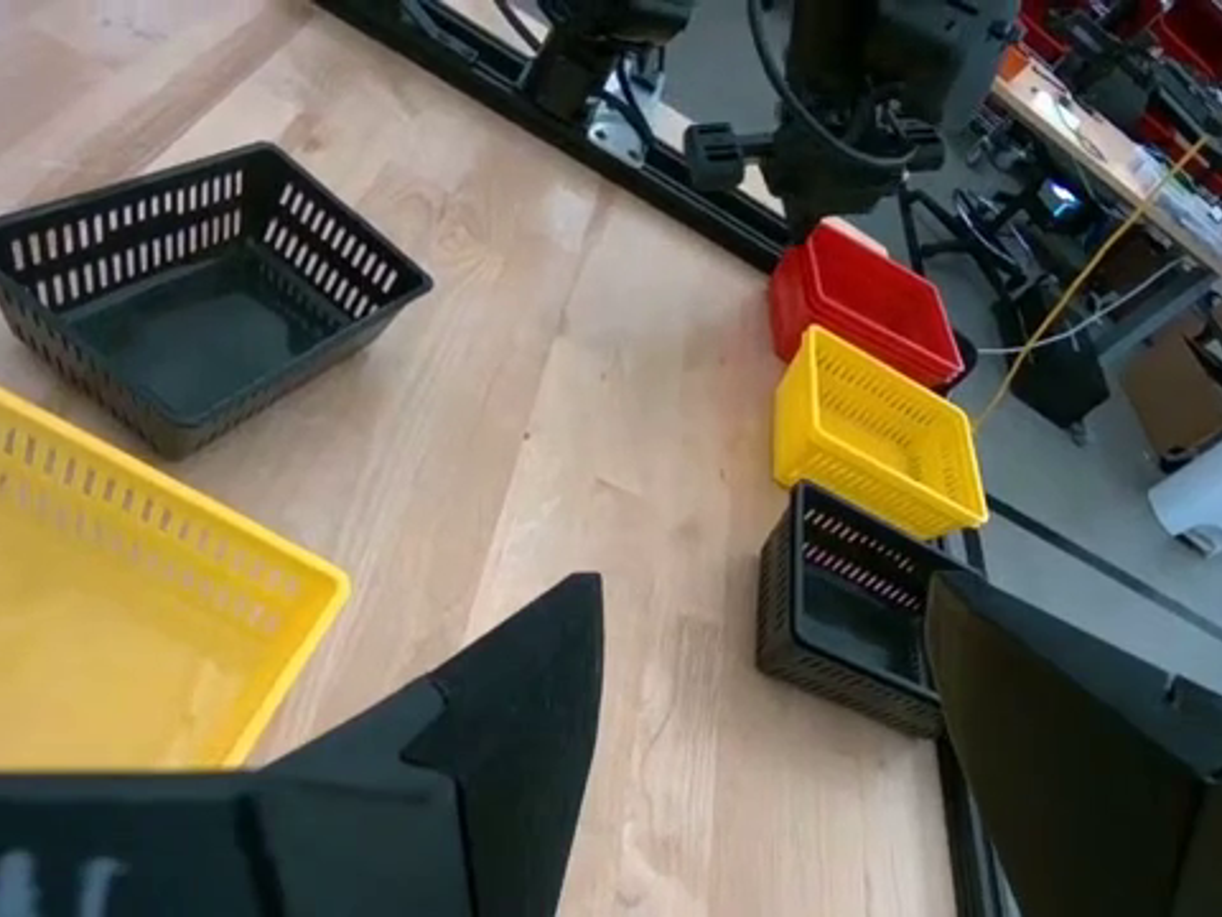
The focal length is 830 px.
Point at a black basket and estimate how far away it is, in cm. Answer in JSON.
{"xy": [192, 281], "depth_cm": 40.0}
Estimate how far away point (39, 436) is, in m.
0.274
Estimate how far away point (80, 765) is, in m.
0.271
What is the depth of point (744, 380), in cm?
60.9
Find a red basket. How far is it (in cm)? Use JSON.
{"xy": [899, 301], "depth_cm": 73.1}
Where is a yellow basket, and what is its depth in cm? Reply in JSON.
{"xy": [103, 620], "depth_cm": 29.7}
